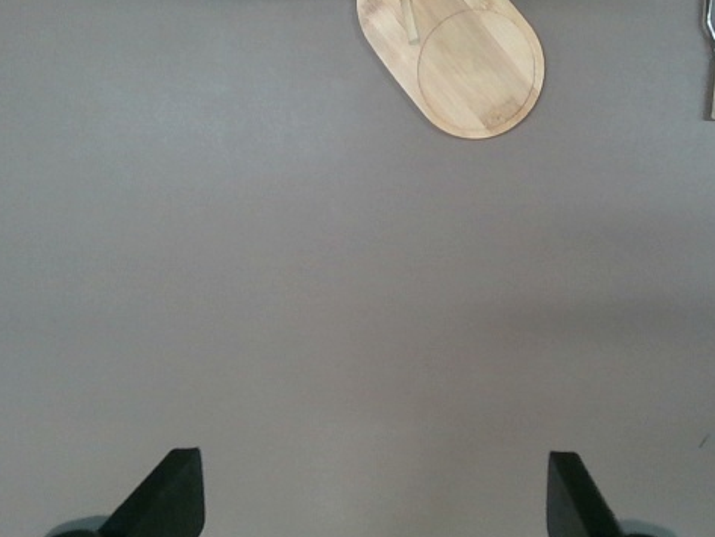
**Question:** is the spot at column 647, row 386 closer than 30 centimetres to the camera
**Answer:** No

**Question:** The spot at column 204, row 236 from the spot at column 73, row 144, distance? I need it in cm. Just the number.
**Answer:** 17.2

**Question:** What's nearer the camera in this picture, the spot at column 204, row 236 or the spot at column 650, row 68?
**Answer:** spot at column 650, row 68

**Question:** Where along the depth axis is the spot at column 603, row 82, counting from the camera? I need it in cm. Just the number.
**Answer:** 58.4

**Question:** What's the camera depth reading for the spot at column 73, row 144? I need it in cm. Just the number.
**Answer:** 66.1

